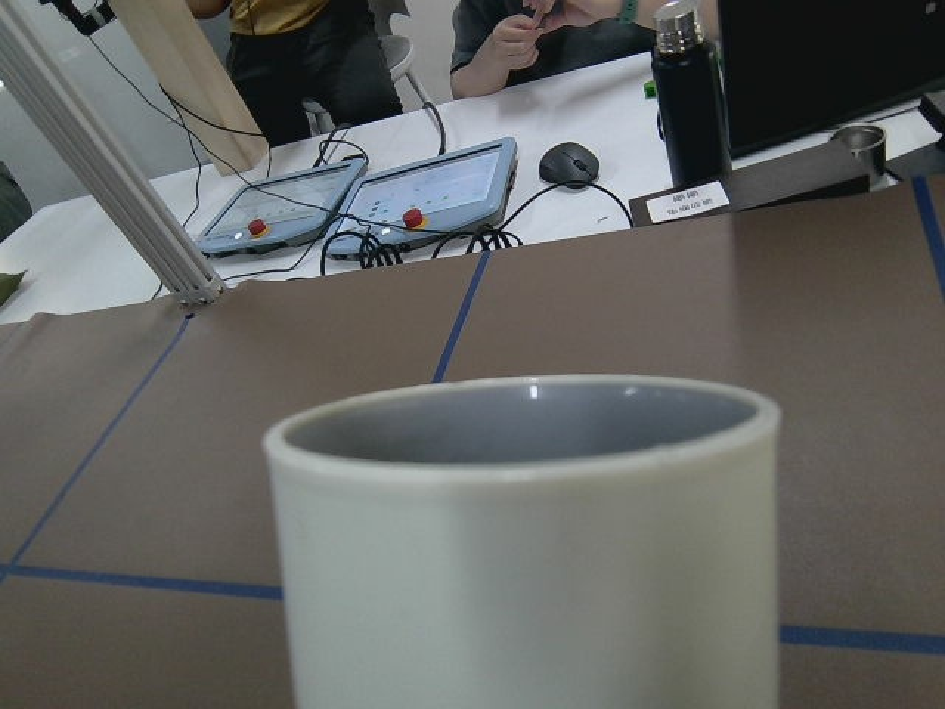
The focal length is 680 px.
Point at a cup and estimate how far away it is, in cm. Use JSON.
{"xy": [526, 562], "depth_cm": 9.5}
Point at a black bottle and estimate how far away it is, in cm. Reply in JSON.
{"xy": [691, 90], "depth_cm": 73.9}
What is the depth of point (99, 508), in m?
0.660
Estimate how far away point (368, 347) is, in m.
0.692
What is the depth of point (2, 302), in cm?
146.4
